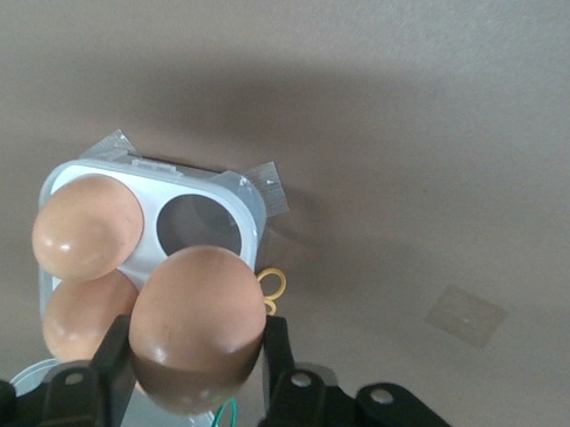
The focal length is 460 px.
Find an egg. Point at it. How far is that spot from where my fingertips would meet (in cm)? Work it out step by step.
Where the fingertips would meet: at (203, 343), depth ≈ 16.4 cm
Egg: at (87, 229), depth ≈ 17.4 cm
Ahead = object depth - fingertip depth = 17.4 - 16.4 = 1.0 cm
Right of the fingertips ≈ -4.5 cm
Down from the fingertips ≈ -4.0 cm
Straight-line distance = sqrt(ahead^2 + right^2 + down^2) = sqrt(1.0^2 + (-4.5)^2 + (-4.0)^2) = 6.1 cm
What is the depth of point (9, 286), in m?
0.272
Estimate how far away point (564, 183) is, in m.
0.186
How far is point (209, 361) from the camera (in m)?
0.128
